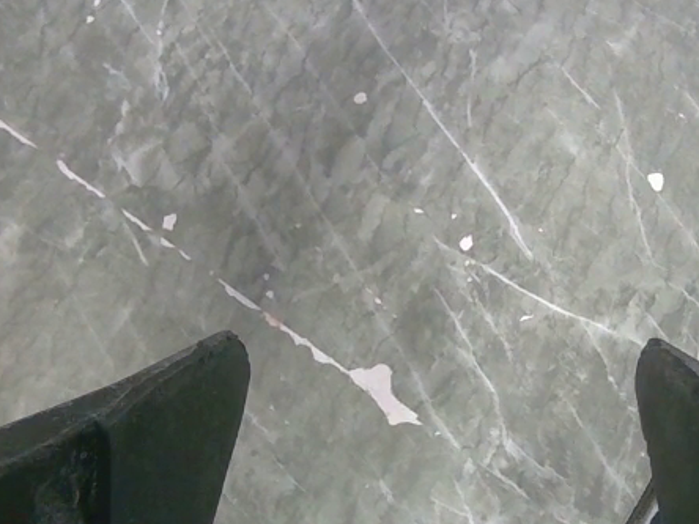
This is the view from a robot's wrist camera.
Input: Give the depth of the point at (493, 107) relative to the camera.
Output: Approximately 34.9 cm.
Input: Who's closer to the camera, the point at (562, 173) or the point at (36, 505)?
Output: That would be the point at (36, 505).
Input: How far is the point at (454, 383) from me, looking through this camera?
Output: About 30.9 cm from the camera.
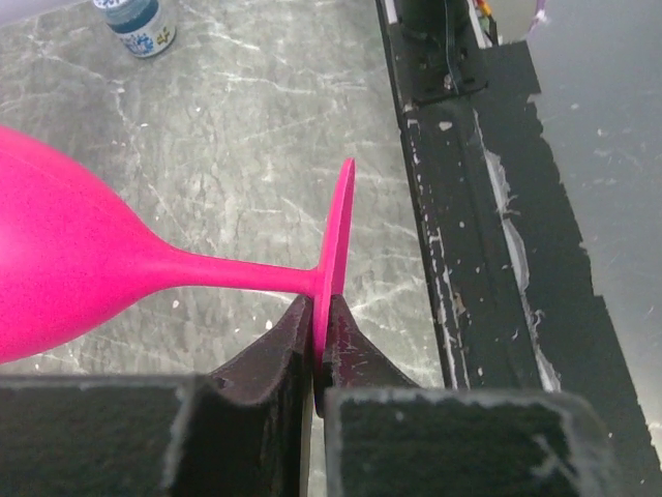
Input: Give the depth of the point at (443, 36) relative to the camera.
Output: Approximately 42.1 cm.
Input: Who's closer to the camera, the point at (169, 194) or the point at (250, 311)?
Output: That would be the point at (250, 311).
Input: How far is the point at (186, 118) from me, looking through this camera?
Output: About 49.3 cm from the camera.
